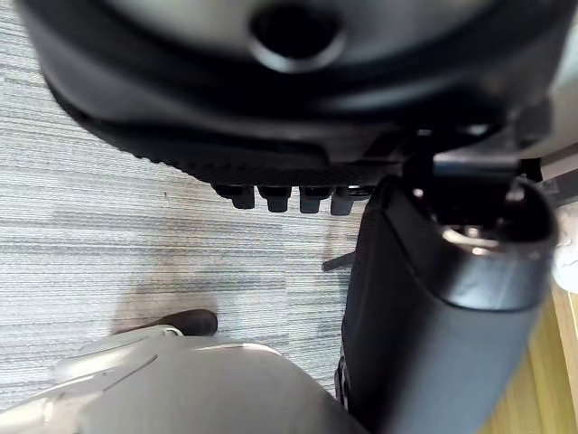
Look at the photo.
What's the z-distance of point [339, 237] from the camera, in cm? 66.4 centimetres
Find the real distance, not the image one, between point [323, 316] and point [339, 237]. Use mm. 193 millimetres
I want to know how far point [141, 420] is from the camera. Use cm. 7.7 centimetres
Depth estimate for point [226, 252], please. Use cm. 56.1 centimetres
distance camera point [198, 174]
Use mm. 76 millimetres
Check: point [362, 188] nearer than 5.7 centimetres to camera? nope
